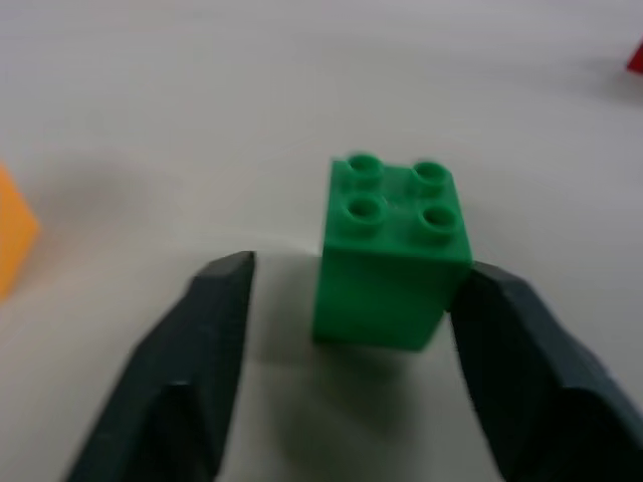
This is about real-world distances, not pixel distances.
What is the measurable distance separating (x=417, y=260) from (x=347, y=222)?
0.016 metres

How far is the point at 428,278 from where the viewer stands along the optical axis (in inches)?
3.35

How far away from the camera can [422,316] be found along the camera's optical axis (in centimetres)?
9.5

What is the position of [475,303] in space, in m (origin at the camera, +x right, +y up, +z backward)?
(0.033, -0.013, -0.085)

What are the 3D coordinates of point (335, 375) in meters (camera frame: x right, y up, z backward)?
(0.004, -0.035, -0.104)

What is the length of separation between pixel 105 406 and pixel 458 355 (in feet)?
0.236

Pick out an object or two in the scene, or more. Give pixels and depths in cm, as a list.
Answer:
- green cube [390,256]: 8.1 cm

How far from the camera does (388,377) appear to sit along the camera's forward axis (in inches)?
4.09

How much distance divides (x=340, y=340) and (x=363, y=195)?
4.3 centimetres

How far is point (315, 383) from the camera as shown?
0.336ft

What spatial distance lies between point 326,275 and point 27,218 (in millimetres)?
100

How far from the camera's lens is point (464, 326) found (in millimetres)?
89

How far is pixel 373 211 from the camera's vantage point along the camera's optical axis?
86mm

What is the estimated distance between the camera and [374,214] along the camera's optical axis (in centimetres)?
8.6

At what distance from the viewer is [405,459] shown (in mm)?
90
